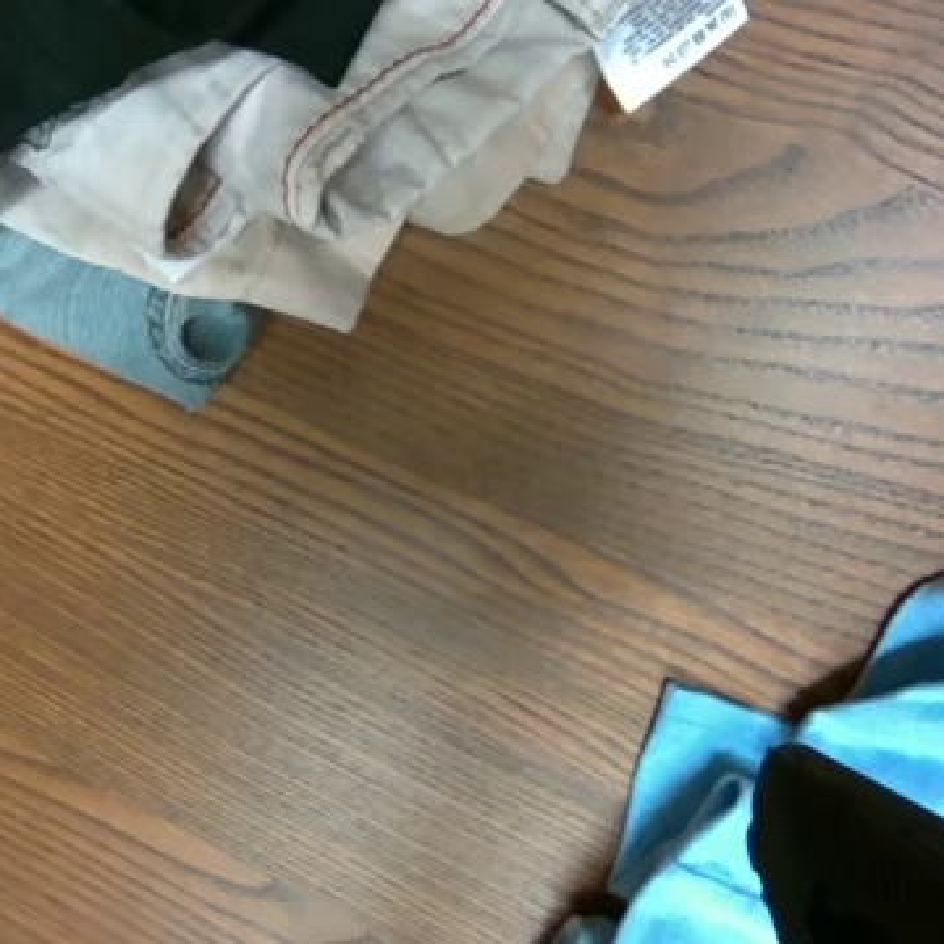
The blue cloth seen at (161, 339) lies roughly 15.1 centimetres from the fingertips.
